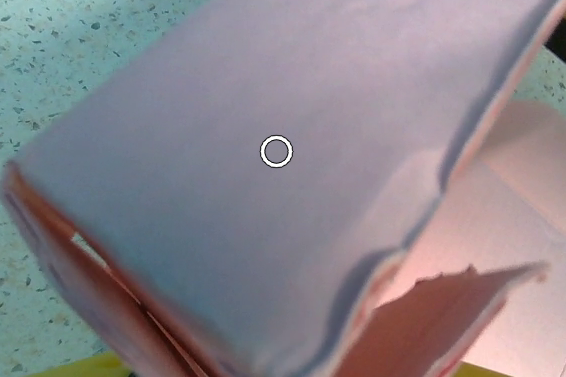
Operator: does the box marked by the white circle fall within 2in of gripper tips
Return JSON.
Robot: {"result": false}
